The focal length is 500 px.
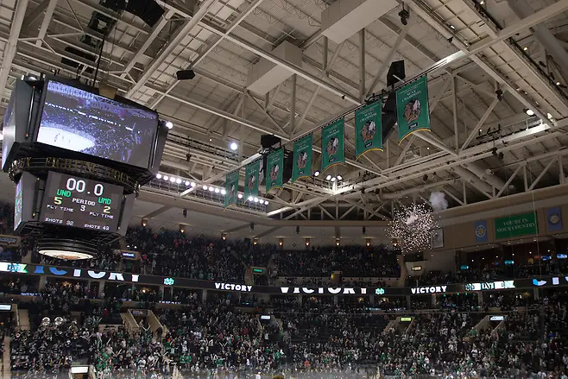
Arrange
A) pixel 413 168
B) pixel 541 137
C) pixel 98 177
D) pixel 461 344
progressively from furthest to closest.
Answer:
pixel 461 344 → pixel 413 168 → pixel 541 137 → pixel 98 177

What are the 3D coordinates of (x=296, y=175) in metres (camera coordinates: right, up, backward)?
(0.45, 0.50, -18.19)

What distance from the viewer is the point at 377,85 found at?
20.2 meters

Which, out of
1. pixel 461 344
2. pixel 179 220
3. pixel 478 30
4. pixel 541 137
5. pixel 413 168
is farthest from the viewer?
pixel 179 220

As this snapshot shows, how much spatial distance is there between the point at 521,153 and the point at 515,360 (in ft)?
33.4

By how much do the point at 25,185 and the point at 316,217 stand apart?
101ft

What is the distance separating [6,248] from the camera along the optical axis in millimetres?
29875

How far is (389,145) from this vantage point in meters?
25.5

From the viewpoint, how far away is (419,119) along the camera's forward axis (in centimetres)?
1403

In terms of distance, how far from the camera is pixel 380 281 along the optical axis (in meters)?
39.9

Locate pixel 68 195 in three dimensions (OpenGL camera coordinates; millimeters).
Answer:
(-4198, -118, -9766)

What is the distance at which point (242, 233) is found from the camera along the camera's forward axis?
42.4 metres

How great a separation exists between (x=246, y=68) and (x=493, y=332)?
70.2ft

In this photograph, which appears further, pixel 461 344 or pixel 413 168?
pixel 461 344

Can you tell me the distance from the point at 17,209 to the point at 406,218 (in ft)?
87.9

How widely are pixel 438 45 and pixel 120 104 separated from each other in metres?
11.9

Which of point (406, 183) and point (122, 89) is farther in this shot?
point (406, 183)

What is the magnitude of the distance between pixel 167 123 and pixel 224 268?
29.1 m

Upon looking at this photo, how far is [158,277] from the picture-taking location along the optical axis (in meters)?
35.1

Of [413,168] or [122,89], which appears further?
[413,168]

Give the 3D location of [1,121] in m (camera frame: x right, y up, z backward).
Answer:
(-12.24, 2.95, -21.69)

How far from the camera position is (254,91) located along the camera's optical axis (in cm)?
1936

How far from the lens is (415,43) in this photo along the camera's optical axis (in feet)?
57.5
